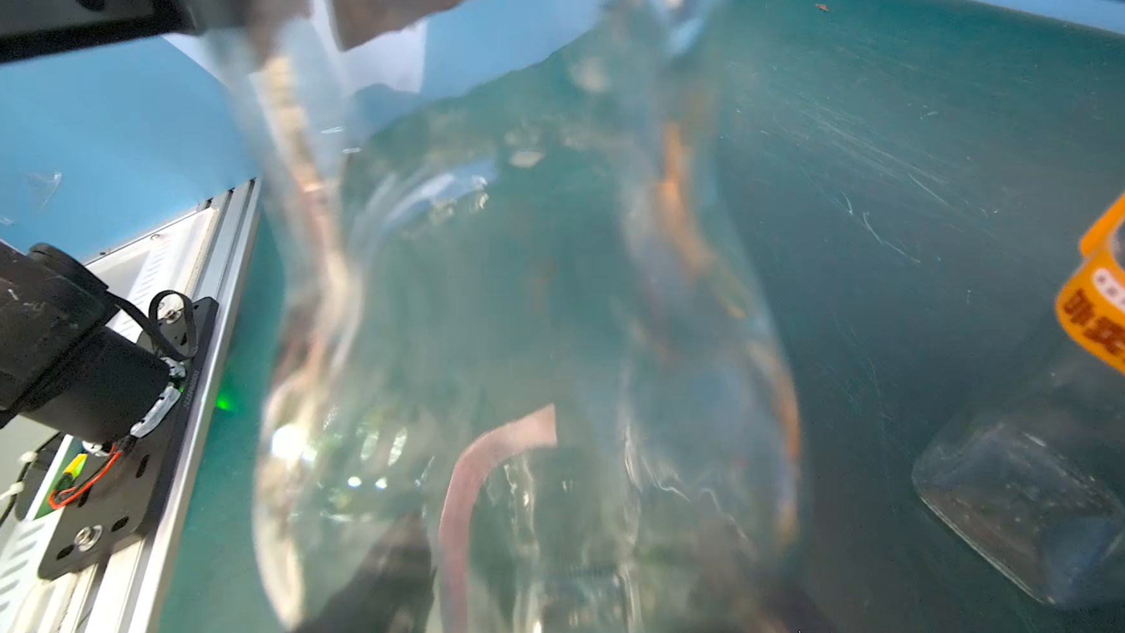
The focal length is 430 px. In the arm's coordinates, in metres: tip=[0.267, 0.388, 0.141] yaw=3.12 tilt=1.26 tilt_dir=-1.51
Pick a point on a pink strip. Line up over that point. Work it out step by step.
Pink strip: at (468, 505)
Spot straight below the gripper: (626, 619)
Offset right in the picture: about -0.080 m
Offset up in the picture: about 0.048 m
Picture right, in the arm's axes = (cos(yaw), sin(yaw)) = (cos(3.12), sin(3.12)) = (-1.000, 0.022)
Picture up, in the arm's axes = (-sin(yaw), cos(yaw)) = (-0.022, -1.000)
Move = offset right * picture right + offset up * picture up = -0.080 * (-1.000, 0.022) + 0.048 * (-0.022, -1.000) = (0.079, -0.050) m
New position = tip + move = (0.267, 0.388) + (0.079, -0.050) = (0.346, 0.338) m
Distance to move = sqrt(0.079^2 + (-0.050)^2) = 0.093 m
Lined up already (within 0.02 m)? 0.093 >= 0.02, so no
